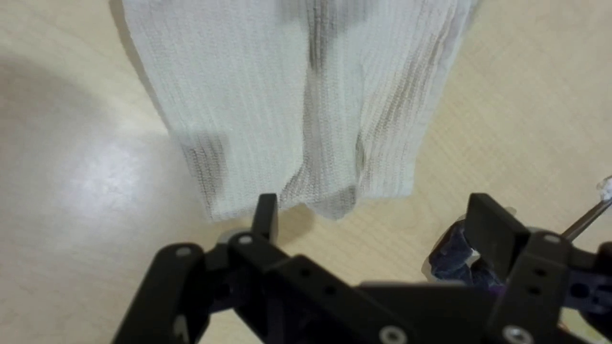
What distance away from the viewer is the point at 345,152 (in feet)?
0.836

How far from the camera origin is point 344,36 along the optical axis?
223mm

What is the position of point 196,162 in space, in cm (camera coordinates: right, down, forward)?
(-7.8, -0.7, 24.7)

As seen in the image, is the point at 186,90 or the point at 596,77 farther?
the point at 596,77

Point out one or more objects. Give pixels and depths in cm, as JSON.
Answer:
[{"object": "towel", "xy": [249, 109], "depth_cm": 23.6}]

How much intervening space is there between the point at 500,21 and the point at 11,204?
369 millimetres

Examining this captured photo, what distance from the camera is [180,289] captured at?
0.090 metres

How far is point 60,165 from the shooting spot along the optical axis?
23.7 centimetres

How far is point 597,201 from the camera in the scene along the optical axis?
0.372 metres

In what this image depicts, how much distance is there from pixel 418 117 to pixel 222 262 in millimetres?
203

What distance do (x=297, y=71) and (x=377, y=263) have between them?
20.6 cm

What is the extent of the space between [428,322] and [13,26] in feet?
0.827

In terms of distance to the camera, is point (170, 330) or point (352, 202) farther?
point (352, 202)

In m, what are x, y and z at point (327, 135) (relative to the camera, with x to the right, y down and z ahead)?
(0.014, -0.027, 0.248)

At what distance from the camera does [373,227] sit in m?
0.322

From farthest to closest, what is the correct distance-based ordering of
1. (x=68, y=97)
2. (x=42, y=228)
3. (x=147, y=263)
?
(x=147, y=263), (x=42, y=228), (x=68, y=97)

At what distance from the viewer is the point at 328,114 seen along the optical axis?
0.241 m

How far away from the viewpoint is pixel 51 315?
0.294 m
